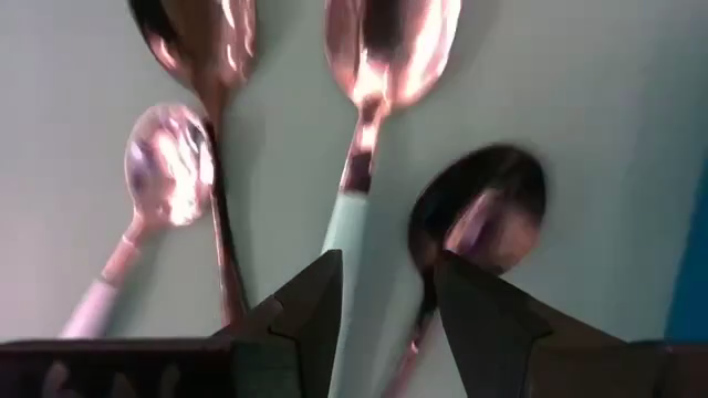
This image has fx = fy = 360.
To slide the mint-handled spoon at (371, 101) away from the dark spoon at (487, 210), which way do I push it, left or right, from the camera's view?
left

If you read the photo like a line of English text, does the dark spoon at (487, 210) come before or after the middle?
after

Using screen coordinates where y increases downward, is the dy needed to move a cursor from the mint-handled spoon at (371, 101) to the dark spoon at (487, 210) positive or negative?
positive

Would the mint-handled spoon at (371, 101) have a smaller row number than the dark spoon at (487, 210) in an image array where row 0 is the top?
yes

